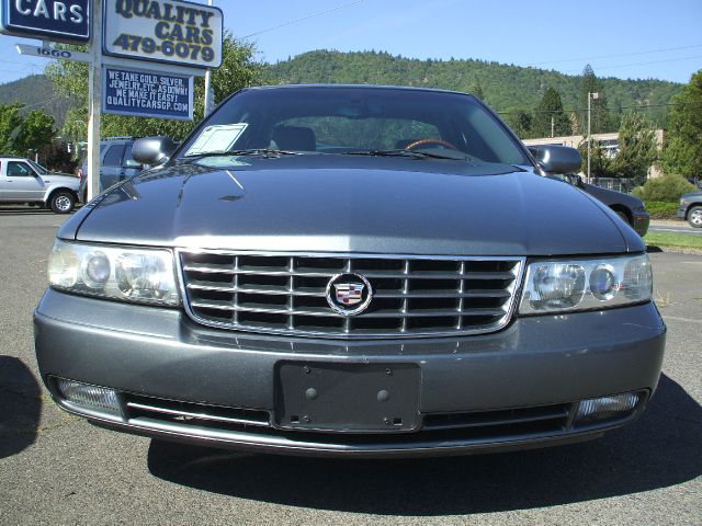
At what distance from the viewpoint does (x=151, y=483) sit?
8.45ft

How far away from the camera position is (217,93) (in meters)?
30.4

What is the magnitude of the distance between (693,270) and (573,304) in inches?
331

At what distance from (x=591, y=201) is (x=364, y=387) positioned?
129 centimetres

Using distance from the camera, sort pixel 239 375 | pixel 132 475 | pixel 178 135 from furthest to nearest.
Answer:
pixel 178 135 > pixel 132 475 > pixel 239 375

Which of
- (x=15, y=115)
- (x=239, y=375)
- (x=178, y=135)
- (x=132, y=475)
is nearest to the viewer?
(x=239, y=375)

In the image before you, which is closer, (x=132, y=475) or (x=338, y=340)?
(x=338, y=340)

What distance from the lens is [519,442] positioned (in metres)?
2.23

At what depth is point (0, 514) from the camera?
7.61ft

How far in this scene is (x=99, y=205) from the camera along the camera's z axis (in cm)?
267

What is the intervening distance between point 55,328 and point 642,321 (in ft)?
6.26

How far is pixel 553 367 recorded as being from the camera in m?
2.18

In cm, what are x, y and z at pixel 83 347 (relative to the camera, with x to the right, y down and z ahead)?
(-84, 27, 227)

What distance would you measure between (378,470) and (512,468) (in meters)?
0.51

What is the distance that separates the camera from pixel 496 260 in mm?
2244

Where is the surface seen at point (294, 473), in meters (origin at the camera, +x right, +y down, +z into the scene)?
(-0.21, 0.77, 2.65)

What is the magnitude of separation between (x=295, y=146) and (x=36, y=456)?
1.77 m

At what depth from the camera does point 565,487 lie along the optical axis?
8.55ft

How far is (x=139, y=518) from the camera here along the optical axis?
7.55 feet

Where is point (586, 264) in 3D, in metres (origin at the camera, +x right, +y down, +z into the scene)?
(0.77, 0.01, 2.39)

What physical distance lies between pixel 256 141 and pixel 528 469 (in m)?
1.98

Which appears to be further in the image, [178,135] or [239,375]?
[178,135]

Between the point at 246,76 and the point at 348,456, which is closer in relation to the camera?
the point at 348,456
